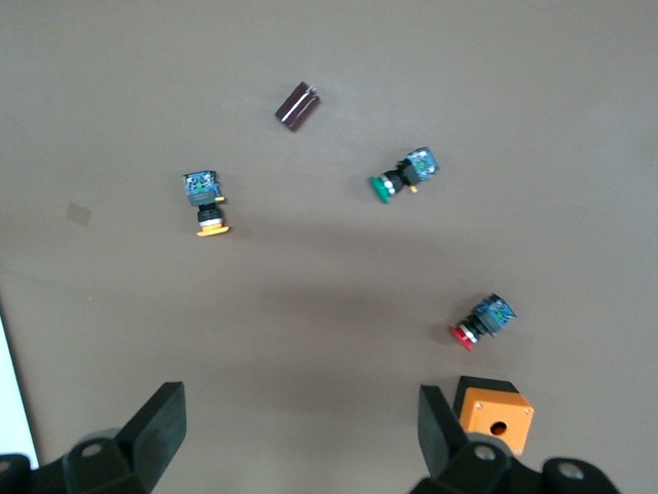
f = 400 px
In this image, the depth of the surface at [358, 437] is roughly 58.3 centimetres.
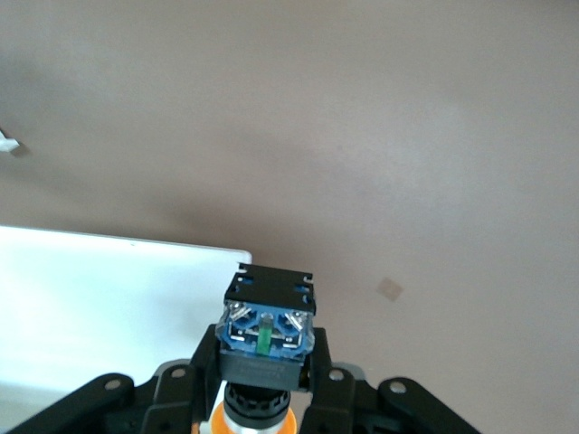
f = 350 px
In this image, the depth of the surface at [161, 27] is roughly 47.3 centimetres.
